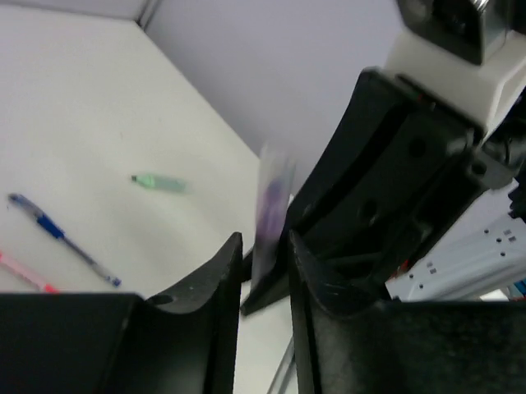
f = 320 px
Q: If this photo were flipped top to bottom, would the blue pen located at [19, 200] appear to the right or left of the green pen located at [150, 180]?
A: Left.
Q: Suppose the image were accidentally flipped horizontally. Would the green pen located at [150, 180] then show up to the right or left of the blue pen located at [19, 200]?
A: Left.
